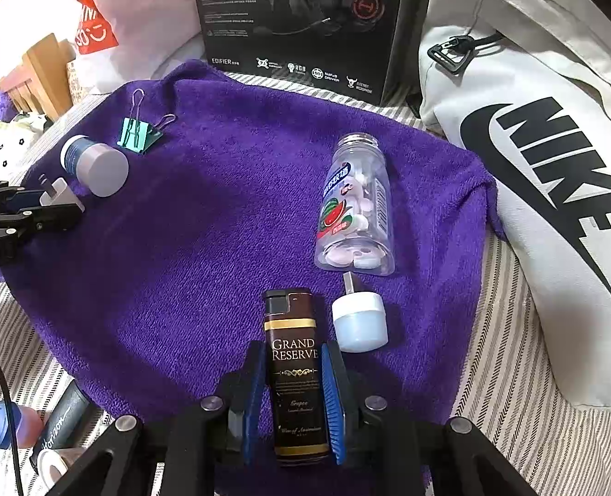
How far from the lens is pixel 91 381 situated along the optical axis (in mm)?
81

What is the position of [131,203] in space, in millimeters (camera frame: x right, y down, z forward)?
(-121, -34, 169)

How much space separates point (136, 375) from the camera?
0.371 ft

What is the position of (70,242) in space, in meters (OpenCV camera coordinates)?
(-0.172, -0.010, 0.154)

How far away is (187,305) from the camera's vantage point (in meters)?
0.134

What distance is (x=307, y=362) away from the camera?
0.111 m

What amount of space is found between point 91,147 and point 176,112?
8.9 centimetres

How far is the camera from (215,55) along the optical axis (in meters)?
0.262

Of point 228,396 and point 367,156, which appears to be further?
point 367,156

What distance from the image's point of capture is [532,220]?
0.400 ft

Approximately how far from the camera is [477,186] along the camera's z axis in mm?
137

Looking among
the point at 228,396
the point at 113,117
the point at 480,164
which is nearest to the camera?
the point at 228,396

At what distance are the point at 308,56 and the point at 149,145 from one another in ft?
0.543

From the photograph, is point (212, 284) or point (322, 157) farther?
point (322, 157)

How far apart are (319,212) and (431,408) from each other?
107 millimetres

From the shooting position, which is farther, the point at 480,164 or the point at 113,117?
the point at 113,117

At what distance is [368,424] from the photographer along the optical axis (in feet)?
0.217

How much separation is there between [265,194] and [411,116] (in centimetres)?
17.0

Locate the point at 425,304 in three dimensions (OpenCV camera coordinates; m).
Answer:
(0.060, 0.027, 0.130)

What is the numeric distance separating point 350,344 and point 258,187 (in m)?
0.110

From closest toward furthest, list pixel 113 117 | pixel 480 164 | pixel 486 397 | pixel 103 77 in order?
1. pixel 486 397
2. pixel 480 164
3. pixel 113 117
4. pixel 103 77

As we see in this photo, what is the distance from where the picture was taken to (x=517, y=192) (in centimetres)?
12.9
